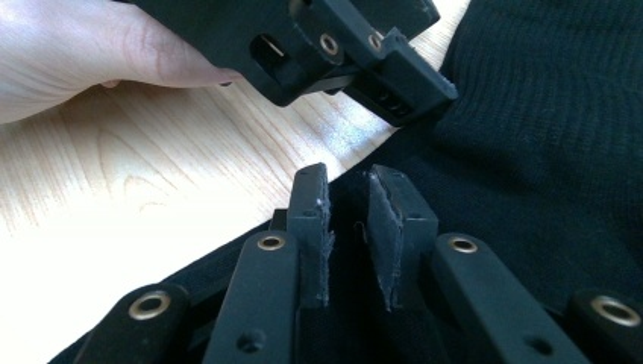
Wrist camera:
Between the surface at (x=387, y=76) and the surface at (x=523, y=85), the one closer to the camera is the surface at (x=387, y=76).
The surface at (x=569, y=270) sits 9.0 centimeters from the camera.
The scene depth at the surface at (x=61, y=135) is 14.3 centimeters.
In this image, the depth of the surface at (x=208, y=166) is roughly 13.1 centimeters.
Along the camera's viewing axis, the surface at (x=40, y=196) is 12.9 centimeters out.
The estimated distance from the surface at (x=569, y=270) to the surface at (x=208, y=166) is 12.4 centimeters.
